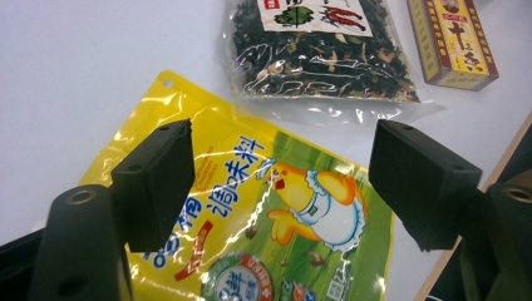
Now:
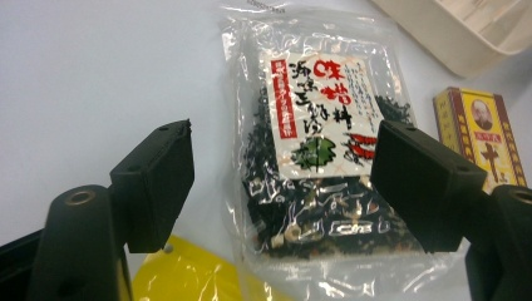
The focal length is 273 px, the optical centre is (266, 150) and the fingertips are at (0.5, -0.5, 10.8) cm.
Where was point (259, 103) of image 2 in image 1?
out of view
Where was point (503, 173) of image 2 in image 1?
[469, 44]
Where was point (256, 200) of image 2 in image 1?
[244, 46]
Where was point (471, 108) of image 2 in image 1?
out of view
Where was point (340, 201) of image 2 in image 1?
[318, 49]
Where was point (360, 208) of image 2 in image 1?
[336, 56]
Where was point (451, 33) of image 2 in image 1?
out of view
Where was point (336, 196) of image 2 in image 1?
[314, 45]
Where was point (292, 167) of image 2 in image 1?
[275, 25]
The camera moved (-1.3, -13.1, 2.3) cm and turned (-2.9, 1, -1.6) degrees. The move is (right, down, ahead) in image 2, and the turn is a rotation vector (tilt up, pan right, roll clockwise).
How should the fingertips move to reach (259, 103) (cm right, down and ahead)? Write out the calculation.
Match in image 1: out of view, so can't triangulate
Estimated depth ≈ 23.5 cm
Right of the camera = (x - centre x) · depth / focal length = (259 - 266) · 23.5 / 273 = -0.6 cm
Down from the camera = (y - centre y) · depth / focal length = (103 - 150) · 23.5 / 273 = -4.0 cm
From the fingertips = (right, down, depth) - fingertips = (-0.6, -4.0, 23.5) - (0.5, -0.5, 10.8) = (-1.1, -3.5, 12.7) cm
Between the fingers? no
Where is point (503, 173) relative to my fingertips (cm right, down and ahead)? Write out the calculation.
Match in image 1: (469, 44)
Lens distortion: small
Without the rotation = (469, 44) rotated by (2.9, -1, 1.6) degrees = (469, 35)
Disparity in y = 35 - 173 = -138 px
Pixels from centre = 35 - 150 = -115 px
Depth = (focal length · move down - pixels from centre · move ahead) / disparity = (273 · (-13.1) - (-115) · 2.3) / (-138) = (-3576.3 - (-264.5)) / (-138) = -3311.8 / (-138) = 24.0 cm
Right of the camera ≈ 21.1 cm
Down from the camera ≈ 2.0 cm
From the fingertips = (right, down, depth) - fingertips = (21.1, 2.0, 24.0) - (0.5, -0.5, 10.8) = (20.6, 2.5, 13.2) cm
Between the fingers? no
